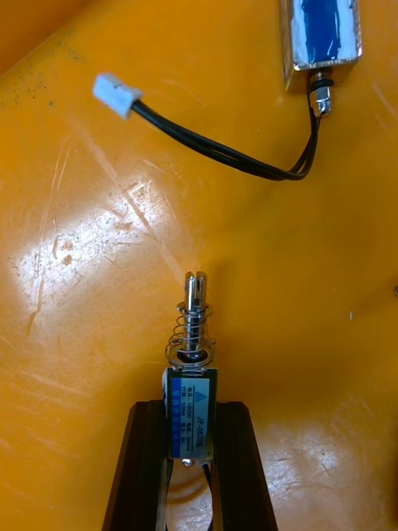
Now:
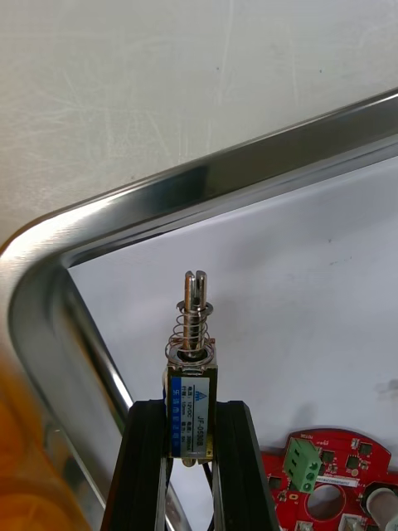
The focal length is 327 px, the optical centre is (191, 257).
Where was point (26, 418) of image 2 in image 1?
out of view
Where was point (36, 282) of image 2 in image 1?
out of view
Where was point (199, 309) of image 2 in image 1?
moved
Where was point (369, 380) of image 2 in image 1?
out of view
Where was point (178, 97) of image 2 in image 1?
out of view
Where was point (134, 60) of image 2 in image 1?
out of view
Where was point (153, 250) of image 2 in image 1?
out of view
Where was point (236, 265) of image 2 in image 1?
out of view
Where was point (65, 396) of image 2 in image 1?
out of view
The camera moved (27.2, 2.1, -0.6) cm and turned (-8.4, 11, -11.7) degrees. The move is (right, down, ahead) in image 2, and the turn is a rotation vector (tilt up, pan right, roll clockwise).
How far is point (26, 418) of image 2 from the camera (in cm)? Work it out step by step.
Same point in image 1: out of view, so can't triangulate
Depth by eye: about 11.7 cm
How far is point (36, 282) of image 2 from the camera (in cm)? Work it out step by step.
Same point in image 1: out of view, so can't triangulate
Depth by eye: about 10.8 cm
